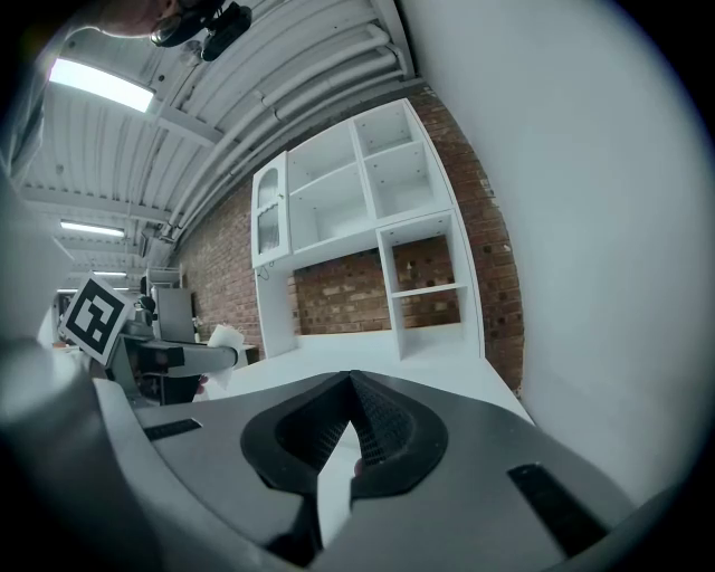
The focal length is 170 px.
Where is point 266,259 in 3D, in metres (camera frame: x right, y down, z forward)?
(-0.453, -0.138, 0.777)

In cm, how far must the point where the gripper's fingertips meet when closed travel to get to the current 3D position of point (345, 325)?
86.7

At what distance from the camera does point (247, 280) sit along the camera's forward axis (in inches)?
50.72

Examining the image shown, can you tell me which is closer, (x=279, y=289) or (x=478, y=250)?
(x=478, y=250)

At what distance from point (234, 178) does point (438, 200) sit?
6.867 feet

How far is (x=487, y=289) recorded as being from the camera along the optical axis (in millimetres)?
684

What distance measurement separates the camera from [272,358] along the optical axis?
0.799 meters

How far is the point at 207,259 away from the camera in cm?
164.3

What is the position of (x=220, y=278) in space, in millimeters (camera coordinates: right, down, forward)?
(-1432, -90, 1484)

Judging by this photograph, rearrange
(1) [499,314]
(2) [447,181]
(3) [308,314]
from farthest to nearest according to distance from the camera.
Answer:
1. (3) [308,314]
2. (1) [499,314]
3. (2) [447,181]

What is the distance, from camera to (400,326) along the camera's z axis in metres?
0.617

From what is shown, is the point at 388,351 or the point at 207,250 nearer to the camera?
the point at 388,351

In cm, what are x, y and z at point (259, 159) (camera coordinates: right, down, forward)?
(-98.0, -129.2, 131.3)

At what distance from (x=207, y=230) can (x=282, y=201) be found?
1.854 m

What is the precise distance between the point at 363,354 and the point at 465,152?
47.48 inches

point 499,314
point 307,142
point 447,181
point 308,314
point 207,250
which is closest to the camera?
point 447,181

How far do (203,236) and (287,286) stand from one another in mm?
1874

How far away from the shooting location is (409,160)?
0.616 m

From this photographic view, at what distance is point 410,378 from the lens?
17.09 inches

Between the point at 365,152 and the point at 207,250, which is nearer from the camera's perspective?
the point at 365,152

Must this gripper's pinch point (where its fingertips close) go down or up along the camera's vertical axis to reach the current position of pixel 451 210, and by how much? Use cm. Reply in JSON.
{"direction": "up", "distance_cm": 30.7}

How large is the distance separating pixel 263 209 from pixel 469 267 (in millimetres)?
994

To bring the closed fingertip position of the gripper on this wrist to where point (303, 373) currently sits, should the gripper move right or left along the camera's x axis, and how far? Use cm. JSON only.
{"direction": "left", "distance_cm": 19.5}

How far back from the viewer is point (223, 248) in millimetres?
1471

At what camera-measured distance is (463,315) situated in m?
0.600

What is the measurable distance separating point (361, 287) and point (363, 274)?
0.075 meters

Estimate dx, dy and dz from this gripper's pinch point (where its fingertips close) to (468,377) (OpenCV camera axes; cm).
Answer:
(29.8, 18.1, 25.4)
